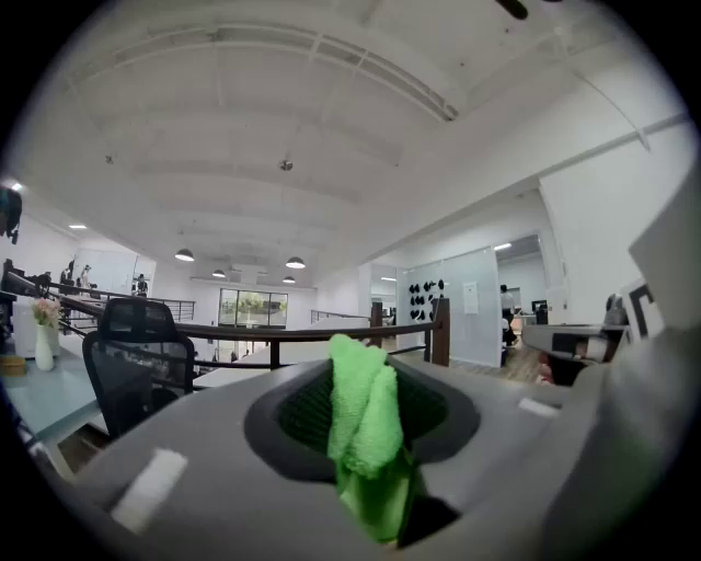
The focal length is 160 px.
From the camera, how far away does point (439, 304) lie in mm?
1671

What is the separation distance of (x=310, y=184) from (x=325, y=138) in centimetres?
104.7

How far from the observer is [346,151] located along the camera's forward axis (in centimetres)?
224.2

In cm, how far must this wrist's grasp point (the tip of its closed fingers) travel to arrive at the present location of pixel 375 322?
279.5

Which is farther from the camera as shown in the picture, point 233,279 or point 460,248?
point 233,279

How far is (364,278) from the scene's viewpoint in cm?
385.7

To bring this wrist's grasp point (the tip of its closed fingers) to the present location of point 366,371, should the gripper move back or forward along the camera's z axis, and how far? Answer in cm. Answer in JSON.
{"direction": "back", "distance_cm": 2.8}

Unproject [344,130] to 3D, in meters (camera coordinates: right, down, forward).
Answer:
(-0.143, -2.118, 1.887)

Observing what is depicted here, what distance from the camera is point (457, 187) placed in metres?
1.491

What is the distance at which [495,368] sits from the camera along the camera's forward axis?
2282 millimetres

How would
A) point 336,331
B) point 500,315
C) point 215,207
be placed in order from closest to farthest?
point 336,331, point 500,315, point 215,207

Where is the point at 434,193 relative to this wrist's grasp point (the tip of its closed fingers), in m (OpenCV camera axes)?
(0.964, -1.099, 1.658)

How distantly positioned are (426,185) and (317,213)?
8.617 ft

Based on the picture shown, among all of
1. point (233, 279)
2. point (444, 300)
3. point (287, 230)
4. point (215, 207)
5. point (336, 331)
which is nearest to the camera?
point (336, 331)

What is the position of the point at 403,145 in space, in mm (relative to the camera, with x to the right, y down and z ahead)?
(766, -2092, 2104)

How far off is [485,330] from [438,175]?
290.6 cm

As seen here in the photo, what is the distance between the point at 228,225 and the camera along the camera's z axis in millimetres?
3653

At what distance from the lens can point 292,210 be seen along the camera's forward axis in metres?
3.579

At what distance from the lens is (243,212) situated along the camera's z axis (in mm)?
3339

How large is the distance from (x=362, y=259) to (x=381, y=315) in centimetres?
114.6

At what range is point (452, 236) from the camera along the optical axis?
11.071 feet

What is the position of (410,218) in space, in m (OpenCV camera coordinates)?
(0.764, -0.830, 2.127)

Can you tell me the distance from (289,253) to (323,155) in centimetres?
372.2

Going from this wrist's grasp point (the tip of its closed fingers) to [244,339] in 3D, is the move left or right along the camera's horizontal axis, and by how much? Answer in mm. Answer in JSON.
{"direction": "left", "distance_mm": 648}

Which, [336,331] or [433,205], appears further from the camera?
[433,205]

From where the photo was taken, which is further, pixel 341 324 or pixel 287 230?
pixel 287 230

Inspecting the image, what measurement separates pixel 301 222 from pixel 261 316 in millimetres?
3636
